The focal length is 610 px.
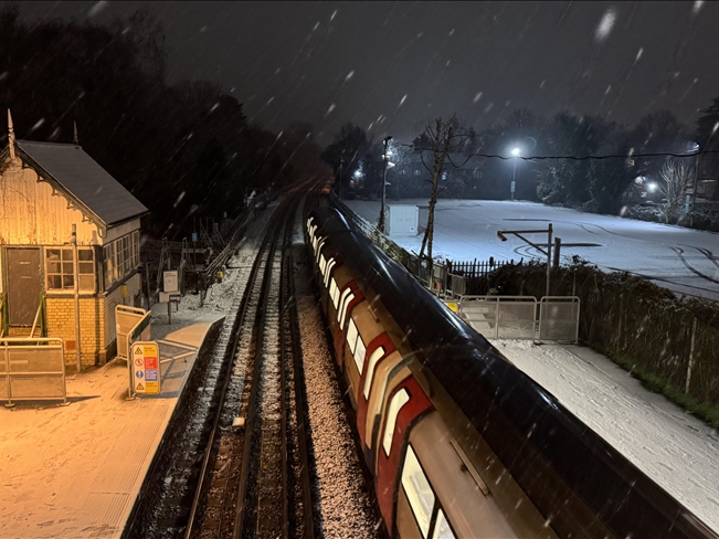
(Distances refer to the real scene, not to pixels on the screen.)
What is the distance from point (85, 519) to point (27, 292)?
7.31 metres

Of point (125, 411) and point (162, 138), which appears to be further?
point (162, 138)

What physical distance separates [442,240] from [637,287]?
23023 mm

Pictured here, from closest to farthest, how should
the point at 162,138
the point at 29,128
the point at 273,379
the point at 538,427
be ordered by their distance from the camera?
the point at 538,427, the point at 273,379, the point at 29,128, the point at 162,138

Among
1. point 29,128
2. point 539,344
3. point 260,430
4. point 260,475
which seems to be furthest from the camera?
point 29,128

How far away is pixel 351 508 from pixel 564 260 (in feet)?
82.2

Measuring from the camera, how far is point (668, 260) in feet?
107

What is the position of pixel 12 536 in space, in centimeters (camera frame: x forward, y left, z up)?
(671, 398, -306)

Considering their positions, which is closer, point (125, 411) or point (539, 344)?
point (125, 411)

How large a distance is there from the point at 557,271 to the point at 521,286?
1824mm

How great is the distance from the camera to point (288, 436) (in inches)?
399

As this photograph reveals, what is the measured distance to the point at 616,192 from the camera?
6482 cm

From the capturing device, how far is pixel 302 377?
13.1 m

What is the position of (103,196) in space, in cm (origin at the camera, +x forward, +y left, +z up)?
(1434, 622, 178)

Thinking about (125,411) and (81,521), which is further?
(125,411)

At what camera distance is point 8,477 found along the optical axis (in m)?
8.13

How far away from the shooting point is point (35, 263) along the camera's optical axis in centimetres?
1269

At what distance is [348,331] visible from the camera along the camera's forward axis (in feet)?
35.1

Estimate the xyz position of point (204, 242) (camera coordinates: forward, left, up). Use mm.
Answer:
(32549, 8437, 1471)

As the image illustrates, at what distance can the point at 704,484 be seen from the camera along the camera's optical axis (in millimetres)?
8980

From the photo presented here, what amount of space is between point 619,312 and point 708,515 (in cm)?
790

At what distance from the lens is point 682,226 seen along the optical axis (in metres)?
50.5

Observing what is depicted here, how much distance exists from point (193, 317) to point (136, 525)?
11389mm
